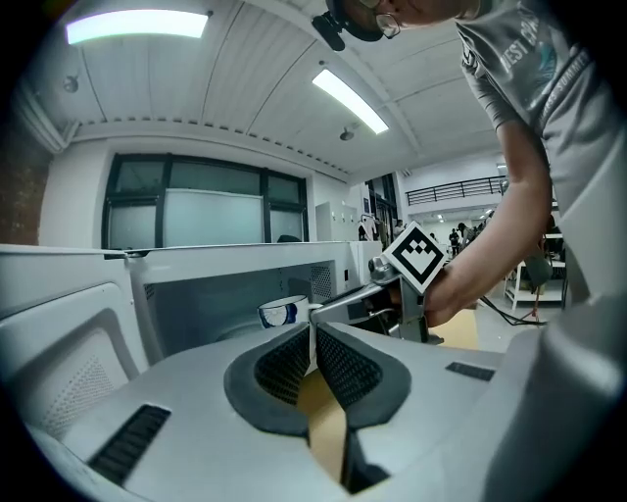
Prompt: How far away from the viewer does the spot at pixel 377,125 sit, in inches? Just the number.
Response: 59.7

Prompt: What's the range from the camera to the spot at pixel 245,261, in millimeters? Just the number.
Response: 172

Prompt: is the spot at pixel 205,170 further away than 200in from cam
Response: No.

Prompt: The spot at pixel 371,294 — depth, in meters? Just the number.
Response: 0.173

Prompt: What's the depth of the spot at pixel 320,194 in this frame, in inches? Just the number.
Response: 124.1

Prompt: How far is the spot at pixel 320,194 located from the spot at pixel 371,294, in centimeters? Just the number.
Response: 325.0

